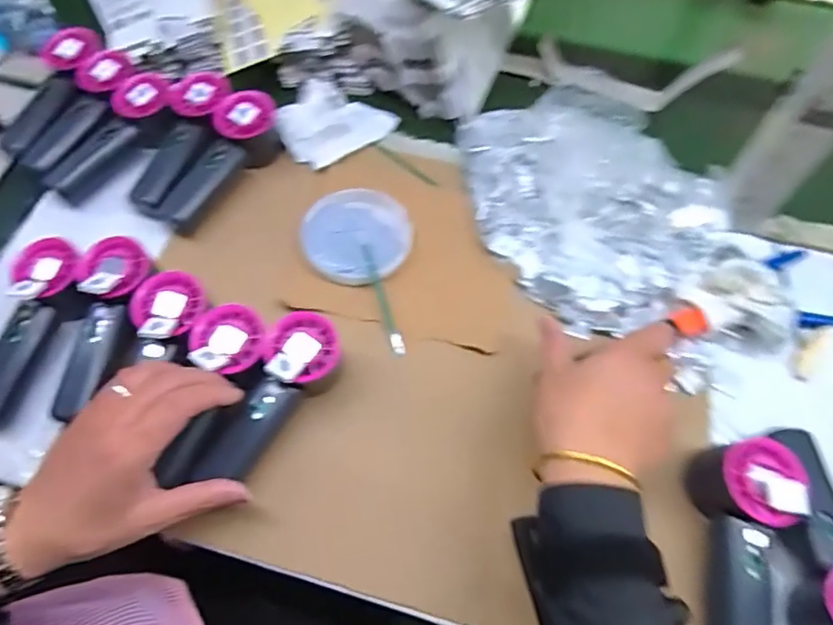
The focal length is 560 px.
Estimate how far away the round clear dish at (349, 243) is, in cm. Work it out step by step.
Opposite edges: (298, 237), (413, 237)
Physical span ≈ 10.9 cm
Span in pixels = 413 - 298 = 115 px
Distance from the camera = focal length · physical span / span in pixels = 560 · 10.9 / 115 = 53.1 cm
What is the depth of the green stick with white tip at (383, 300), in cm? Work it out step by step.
Opposite edges: (362, 244), (401, 355)
Physical span ≈ 10.6 cm
Span in pixels = √((401 - 362)² + (355 - 244)²) = 118 px
Distance from the camera = focal length · physical span / span in pixels = 560 · 10.6 / 118 = 50.3 cm
